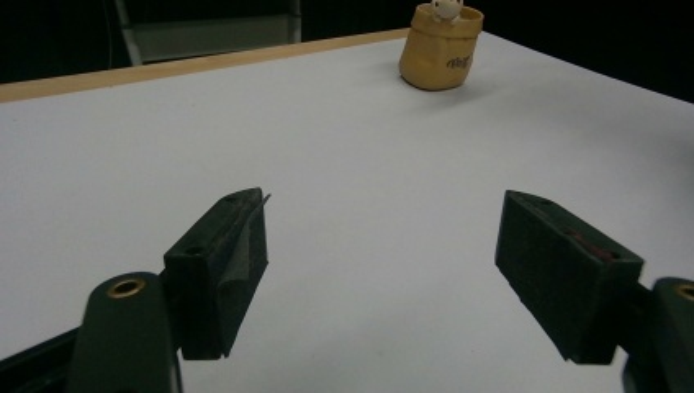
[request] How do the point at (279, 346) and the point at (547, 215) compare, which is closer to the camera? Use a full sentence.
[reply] Between the point at (279, 346) and the point at (547, 215), the one more in the foreground is the point at (547, 215).
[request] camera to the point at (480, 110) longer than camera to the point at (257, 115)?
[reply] yes
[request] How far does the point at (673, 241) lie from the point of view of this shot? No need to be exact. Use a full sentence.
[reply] Seen from the camera, the point at (673, 241) lies at a depth of 25 centimeters.
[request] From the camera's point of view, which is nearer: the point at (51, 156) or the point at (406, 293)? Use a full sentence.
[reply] Between the point at (51, 156) and the point at (406, 293), the lens is nearest to the point at (406, 293).
